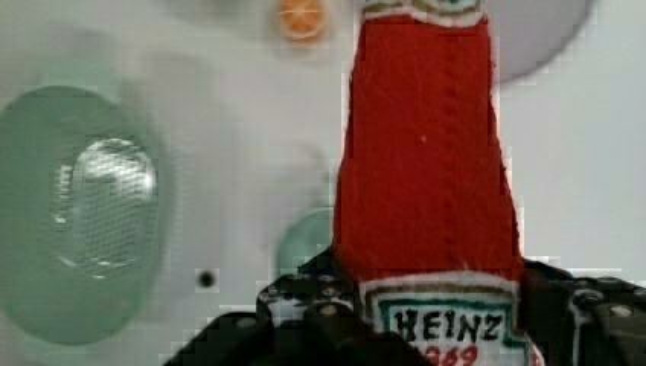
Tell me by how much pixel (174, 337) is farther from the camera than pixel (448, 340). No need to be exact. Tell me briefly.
Just about 13 in.
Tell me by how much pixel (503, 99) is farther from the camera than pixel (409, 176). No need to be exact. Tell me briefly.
Just about 13 in.
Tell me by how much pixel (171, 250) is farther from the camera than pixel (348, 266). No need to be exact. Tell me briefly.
Just about 13 in.
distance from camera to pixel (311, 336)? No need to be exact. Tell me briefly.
4 in.
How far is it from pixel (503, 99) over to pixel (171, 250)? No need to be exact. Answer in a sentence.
It's about 15 in.
